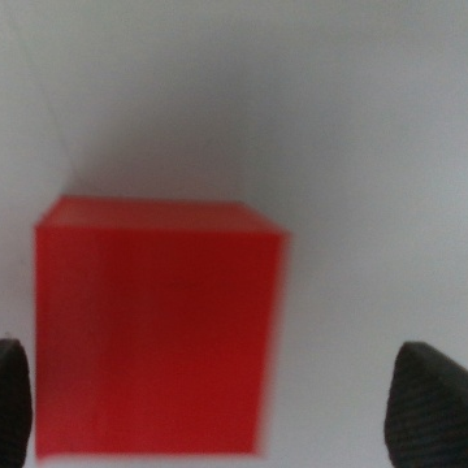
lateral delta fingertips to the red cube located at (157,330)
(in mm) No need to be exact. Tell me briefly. 10 millimetres to the left or so.
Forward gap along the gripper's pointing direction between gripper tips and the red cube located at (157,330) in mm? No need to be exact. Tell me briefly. 14 millimetres along the approach axis.
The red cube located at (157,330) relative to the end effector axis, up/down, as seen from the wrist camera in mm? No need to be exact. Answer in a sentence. Moving 6 millimetres up aligns it.
